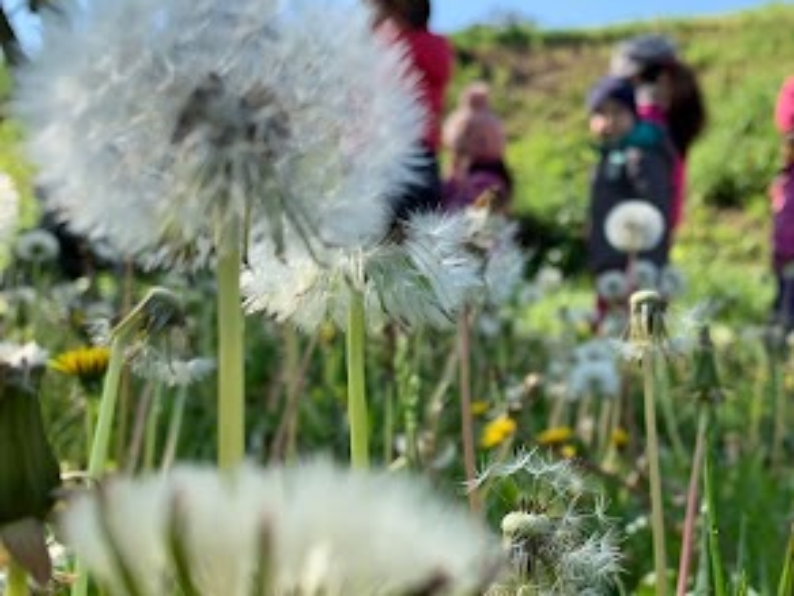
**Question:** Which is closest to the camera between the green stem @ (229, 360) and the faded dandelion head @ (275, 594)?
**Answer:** faded dandelion head

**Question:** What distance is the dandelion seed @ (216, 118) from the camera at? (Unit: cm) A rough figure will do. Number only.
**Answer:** 25

